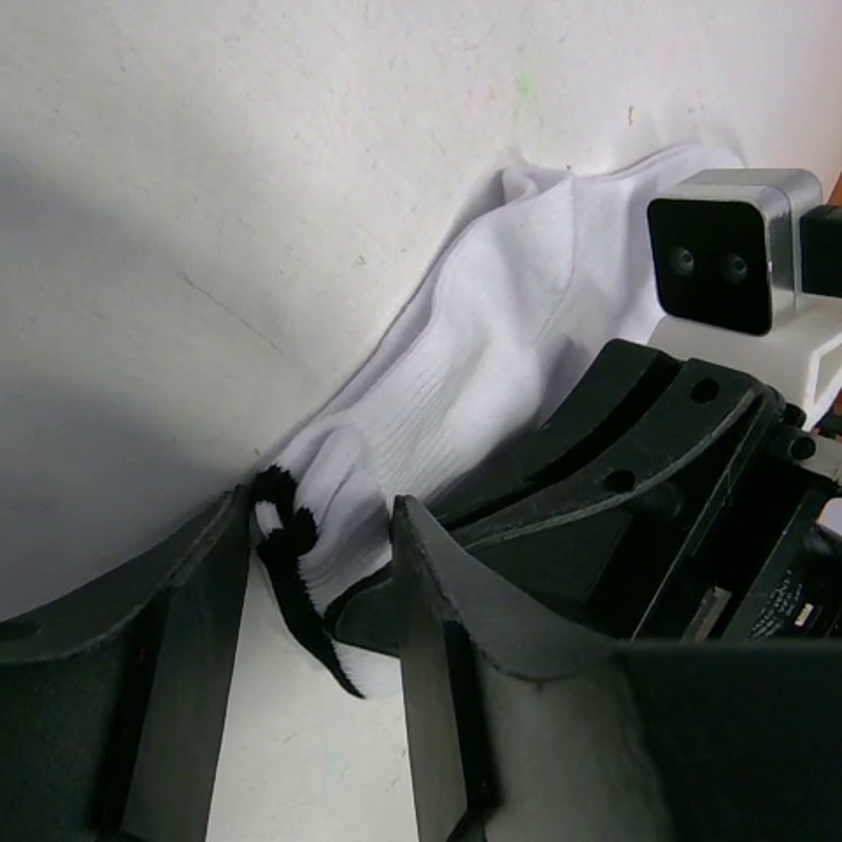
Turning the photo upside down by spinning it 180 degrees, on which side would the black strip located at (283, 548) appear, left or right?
right
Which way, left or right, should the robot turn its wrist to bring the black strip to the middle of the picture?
left
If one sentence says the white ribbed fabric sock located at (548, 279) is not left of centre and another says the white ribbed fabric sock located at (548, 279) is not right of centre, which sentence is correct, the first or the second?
the first
